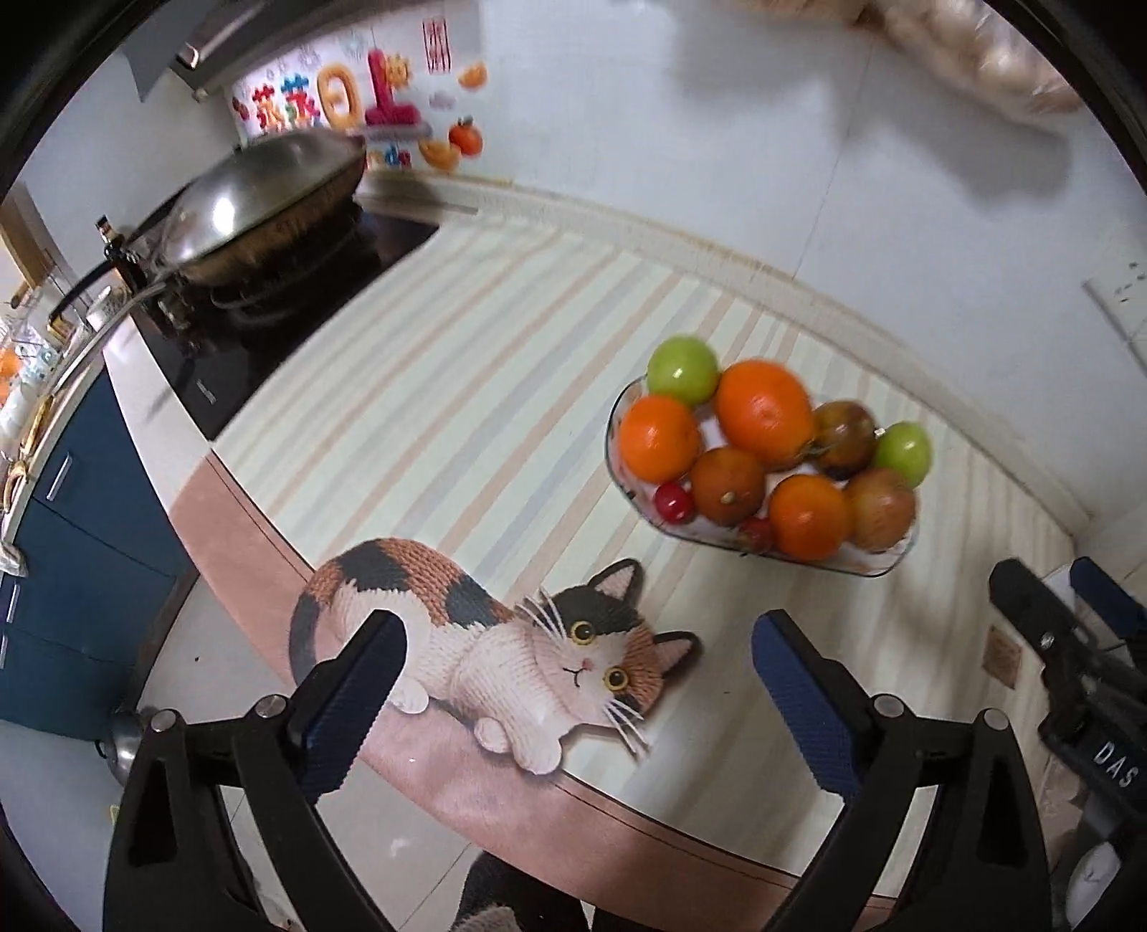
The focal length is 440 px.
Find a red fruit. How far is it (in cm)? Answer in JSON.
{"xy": [674, 506], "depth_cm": 28.6}
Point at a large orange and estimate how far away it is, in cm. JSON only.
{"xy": [762, 406], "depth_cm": 28.0}
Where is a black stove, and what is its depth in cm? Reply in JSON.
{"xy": [216, 344], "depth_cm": 42.2}
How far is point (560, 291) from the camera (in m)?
0.44
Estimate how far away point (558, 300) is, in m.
0.43
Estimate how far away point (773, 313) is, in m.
0.43
